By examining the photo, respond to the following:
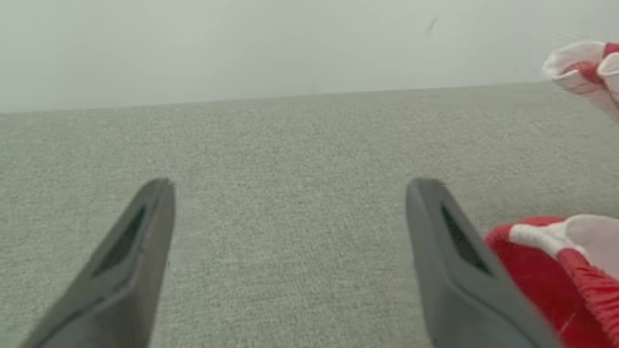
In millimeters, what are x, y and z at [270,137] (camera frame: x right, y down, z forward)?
(-23, -21, 332)

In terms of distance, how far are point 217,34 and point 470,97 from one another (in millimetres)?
239

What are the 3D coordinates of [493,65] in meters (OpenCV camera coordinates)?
(0.188, -0.112, 0.607)

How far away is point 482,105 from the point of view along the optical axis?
0.39 m

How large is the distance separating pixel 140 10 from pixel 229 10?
0.255ft

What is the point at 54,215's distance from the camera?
261mm

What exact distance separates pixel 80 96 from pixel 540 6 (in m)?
0.45

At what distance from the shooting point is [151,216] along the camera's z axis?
0.09 meters

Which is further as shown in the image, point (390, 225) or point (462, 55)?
point (462, 55)

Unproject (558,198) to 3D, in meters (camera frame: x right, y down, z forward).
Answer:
(0.119, 0.011, 0.287)

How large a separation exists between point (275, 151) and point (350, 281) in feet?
0.35

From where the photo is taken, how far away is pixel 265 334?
0.681 feet

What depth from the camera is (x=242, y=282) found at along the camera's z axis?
0.23 metres

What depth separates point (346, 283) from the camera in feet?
0.75

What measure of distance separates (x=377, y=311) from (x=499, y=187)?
0.363 feet

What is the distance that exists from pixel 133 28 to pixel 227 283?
347 mm

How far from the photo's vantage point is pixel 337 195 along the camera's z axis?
28.1 centimetres

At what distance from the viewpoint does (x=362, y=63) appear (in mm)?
571

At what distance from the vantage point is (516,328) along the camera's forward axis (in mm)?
75
